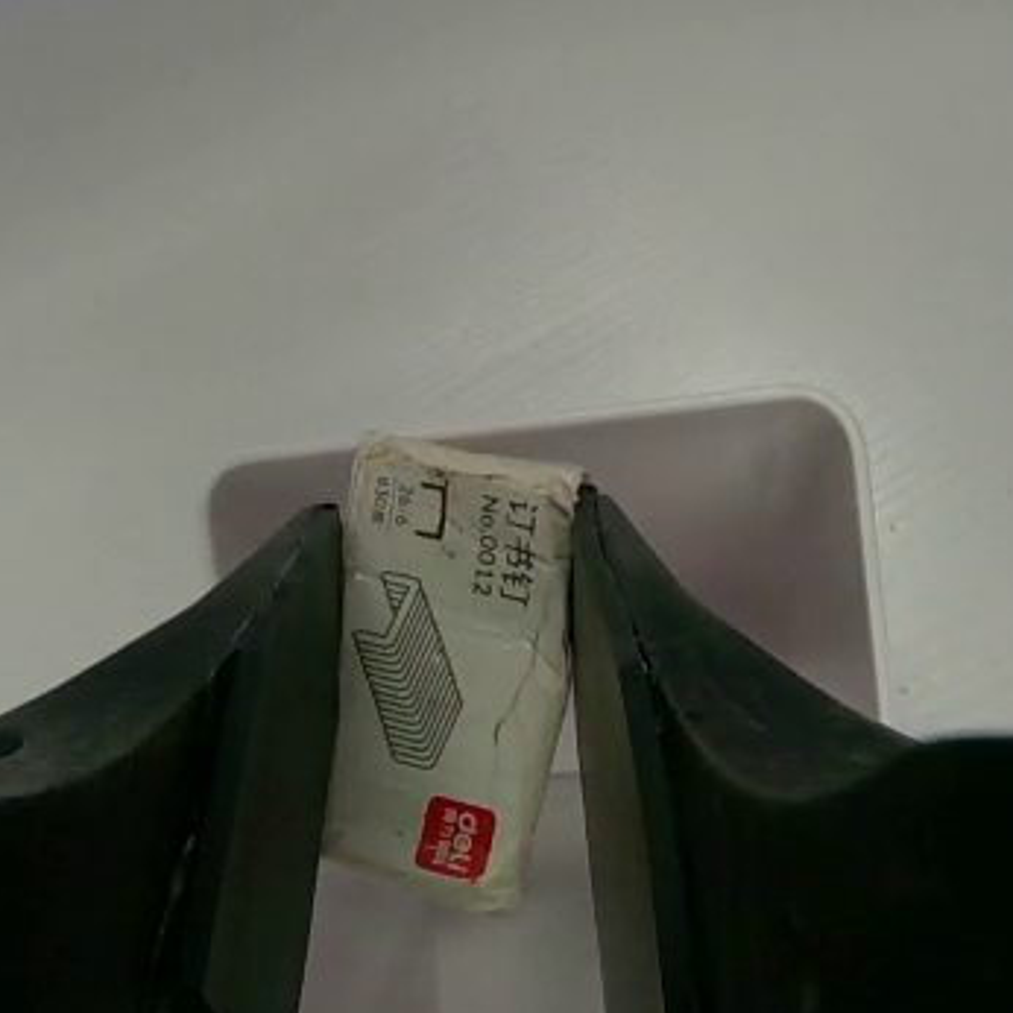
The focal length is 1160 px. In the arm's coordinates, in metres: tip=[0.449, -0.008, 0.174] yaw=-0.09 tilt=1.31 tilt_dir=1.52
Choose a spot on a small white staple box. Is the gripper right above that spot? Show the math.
Small white staple box: pixel (449, 692)
Where the gripper would land: (456, 530)
Error right in the picture: about 0.000 m
Error up in the picture: about -0.021 m
Picture right, in the arm's axes = (cos(yaw), sin(yaw)) = (cos(-0.09), sin(-0.09)) = (0.996, -0.090)
Picture up, in the arm's axes = (-sin(yaw), cos(yaw)) = (0.090, 0.996)
Move = error right * picture right + error up * picture up = 0.000 * (0.996, -0.090) + (-0.021) * (0.090, 0.996) = (-0.002, -0.021) m
Goal = tip + move = (0.449, -0.008) + (-0.002, -0.021) = (0.447, -0.029) m
Length of the move = sqrt((-0.002)^2 + (-0.021)^2) = 0.021 m
Lined up (within 0.02 m)? 0.021 >= 0.02, so no
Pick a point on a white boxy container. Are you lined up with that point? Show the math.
White boxy container: pixel (797, 522)
Where the gripper would land: (456, 530)
Error right in the picture: about 0.044 m
Error up in the picture: about 0.008 m
Picture right, in the arm's axes = (cos(yaw), sin(yaw)) = (cos(-0.09), sin(-0.09)) = (0.996, -0.090)
Picture up, in the arm's axes = (-sin(yaw), cos(yaw)) = (0.090, 0.996)
Move = error right * picture right + error up * picture up = 0.044 * (0.996, -0.090) + 0.008 * (0.090, 0.996) = (0.045, 0.004) m
Goal = tip + move = (0.449, -0.008) + (0.045, 0.004) = (0.494, -0.004) m
Length of the move = sqrt(0.045^2 + 0.004^2) = 0.045 m
Lined up (within 0.02 m)? 0.045 >= 0.02, so no
